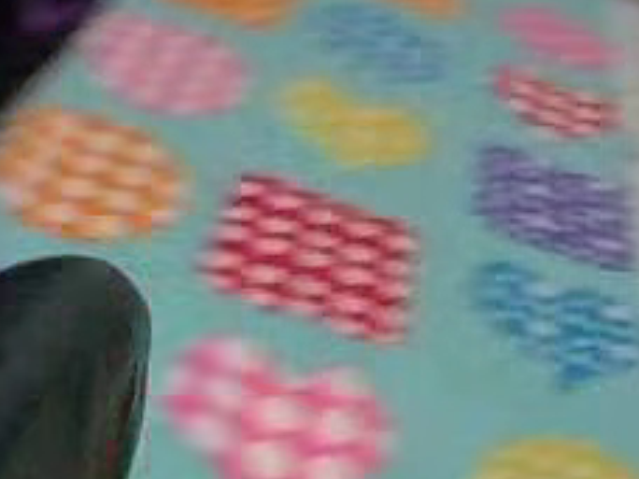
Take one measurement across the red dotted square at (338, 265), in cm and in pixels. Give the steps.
True size ≈ 13.1 cm
Opposite edges: (220, 224), (411, 290)
Apparent size = √((411 - 220)² + (290 - 224)²) = 202 px
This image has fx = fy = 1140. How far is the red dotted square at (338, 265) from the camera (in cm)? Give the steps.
Depth = focal length · true size / apparent size = 1140 · 13.1 / 202 = 73.9 cm
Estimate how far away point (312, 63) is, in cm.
94.8
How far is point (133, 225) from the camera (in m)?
0.701
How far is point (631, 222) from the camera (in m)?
0.935
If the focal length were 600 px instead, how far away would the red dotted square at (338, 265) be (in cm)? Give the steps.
Depth = focal length · true size / apparent size = 600 · 13.1 / 202 = 38.9 cm
